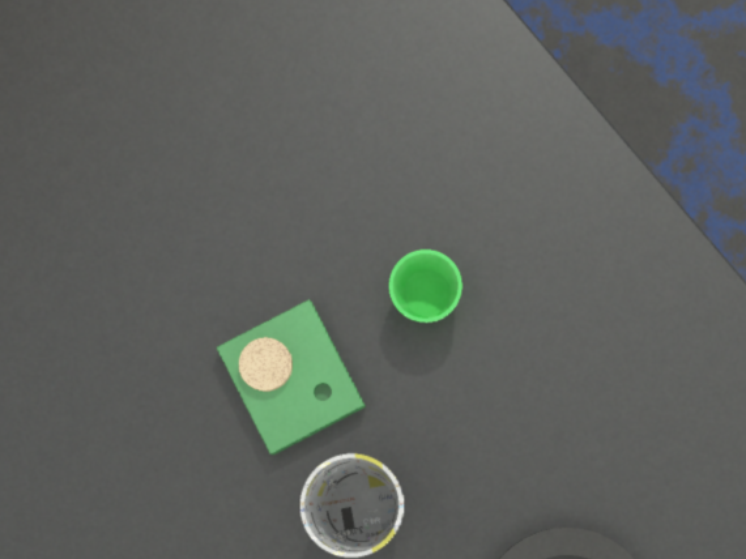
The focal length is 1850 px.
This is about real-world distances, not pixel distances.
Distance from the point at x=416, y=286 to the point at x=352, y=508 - 14.9 centimetres
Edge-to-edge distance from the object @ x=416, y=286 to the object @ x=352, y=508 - 9.3 centimetres
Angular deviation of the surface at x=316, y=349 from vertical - 90°
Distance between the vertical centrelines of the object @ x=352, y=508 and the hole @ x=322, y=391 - 7.7 centimetres
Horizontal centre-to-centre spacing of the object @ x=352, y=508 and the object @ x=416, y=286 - 14.4 centimetres
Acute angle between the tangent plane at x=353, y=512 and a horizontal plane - 0°
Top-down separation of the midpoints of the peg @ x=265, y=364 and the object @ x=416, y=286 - 11.3 centimetres
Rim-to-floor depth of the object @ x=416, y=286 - 3.6 centimetres
